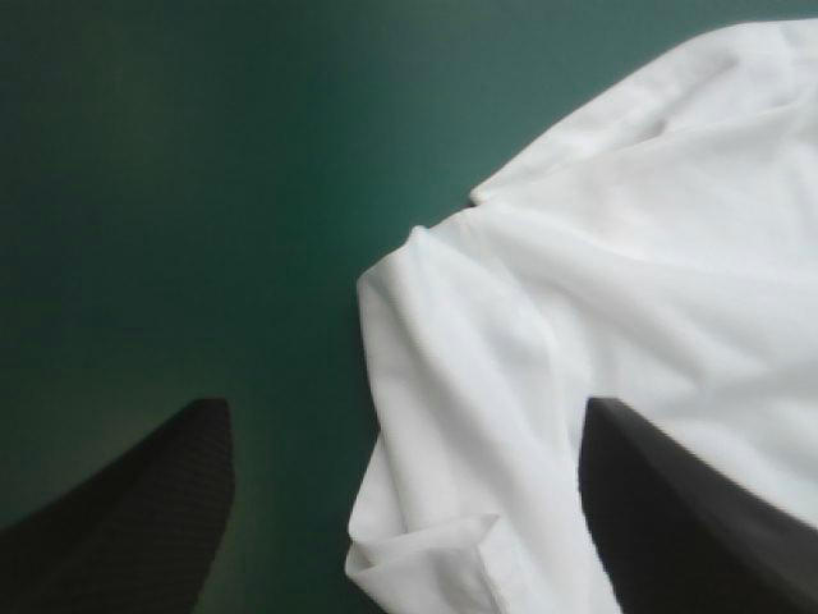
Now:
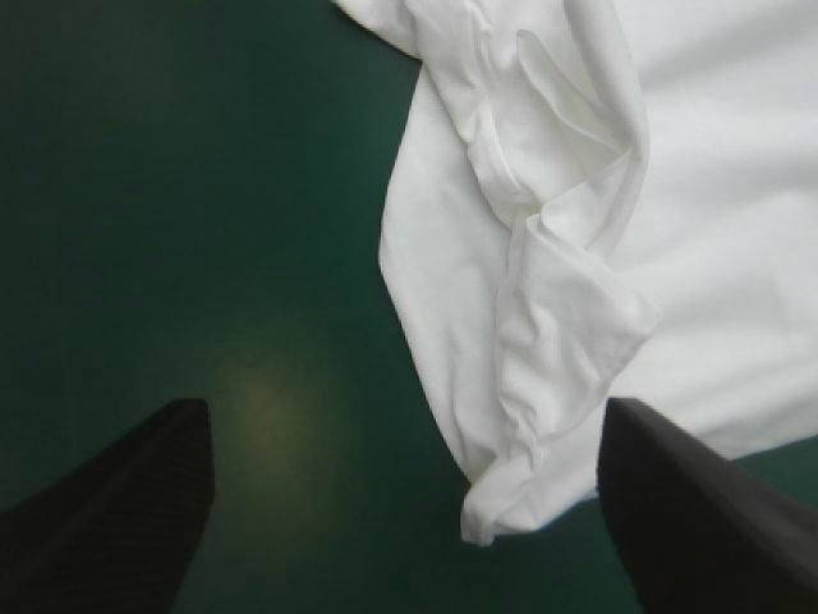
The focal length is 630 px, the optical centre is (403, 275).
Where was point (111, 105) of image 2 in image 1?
[202, 245]
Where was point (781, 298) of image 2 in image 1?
out of view
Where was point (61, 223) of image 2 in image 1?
[105, 358]
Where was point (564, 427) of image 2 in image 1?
out of view
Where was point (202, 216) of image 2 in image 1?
[270, 391]
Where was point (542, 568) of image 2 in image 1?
out of view
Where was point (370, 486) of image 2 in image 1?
out of view
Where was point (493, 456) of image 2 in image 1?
out of view
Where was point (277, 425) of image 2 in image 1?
out of view
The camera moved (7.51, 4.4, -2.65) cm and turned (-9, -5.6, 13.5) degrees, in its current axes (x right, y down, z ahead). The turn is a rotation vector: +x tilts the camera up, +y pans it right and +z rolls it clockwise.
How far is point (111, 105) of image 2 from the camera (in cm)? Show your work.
In image 1: (202, 245)
Lens distortion: small
Corrected for the turn = (202, 245) rotated by (9, 5.6, -13.5) degrees = (252, 188)
Parallax in x = 252 - 111 = 141 px
Pixels from centre = 252 - 403 = -151 px
Depth = (focal length × move right - pixels from centre × move ahead) / parallax = (630 × 7.51 - (-151) × (-2.65)) / 141 = (4731.3 - 400.15) / 141 = 4331.15 / 141 = 30.7 cm
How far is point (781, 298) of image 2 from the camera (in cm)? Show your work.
In image 1: out of view, so can't triangulate
Depth by eye ≈ 26.4 cm
